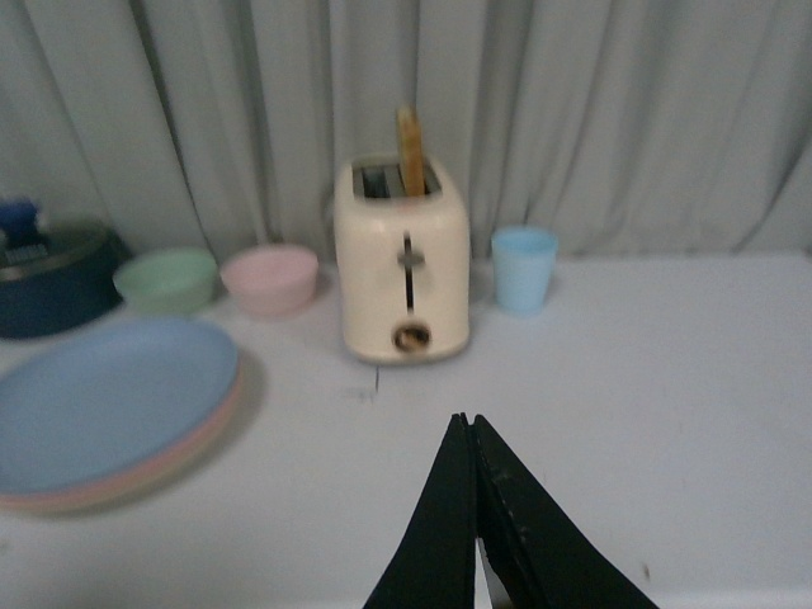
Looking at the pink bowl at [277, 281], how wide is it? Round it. Somewhere near 11cm.
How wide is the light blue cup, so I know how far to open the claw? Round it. Roughly 6cm.
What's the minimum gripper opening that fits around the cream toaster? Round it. It's about 13cm across.
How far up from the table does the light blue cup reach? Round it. Its top is 8cm up.
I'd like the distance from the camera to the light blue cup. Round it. 56cm, roughly.
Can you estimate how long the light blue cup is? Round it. 11cm end to end.
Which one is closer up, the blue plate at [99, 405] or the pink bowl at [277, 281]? Going with the blue plate.
